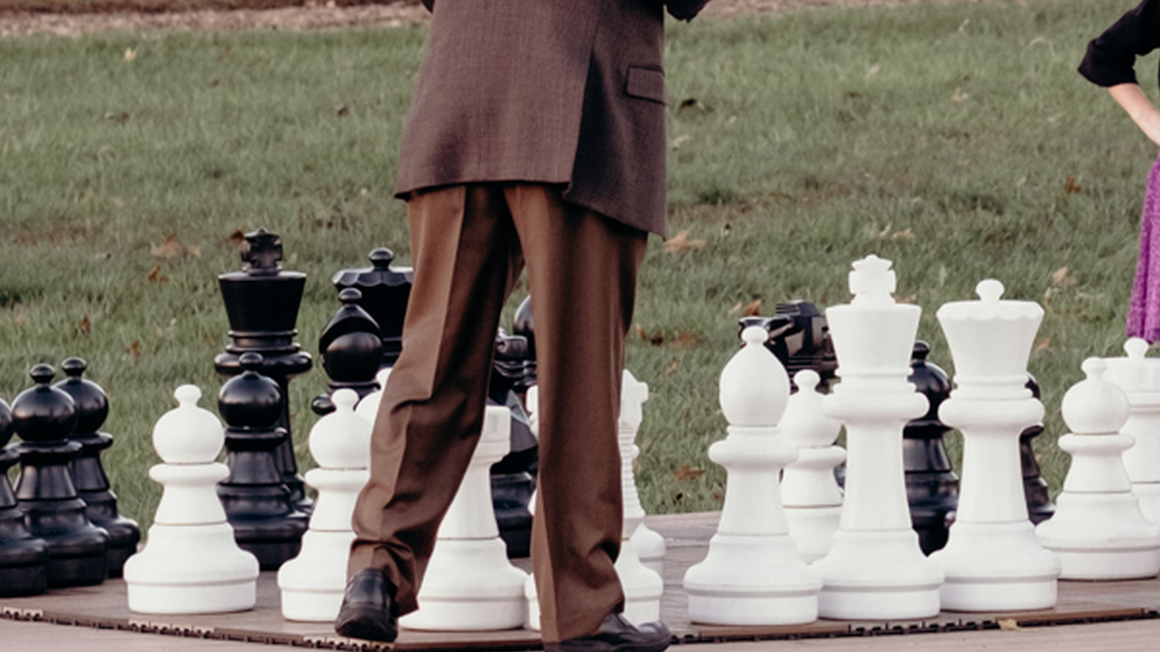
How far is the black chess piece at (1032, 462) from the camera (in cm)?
1568.7
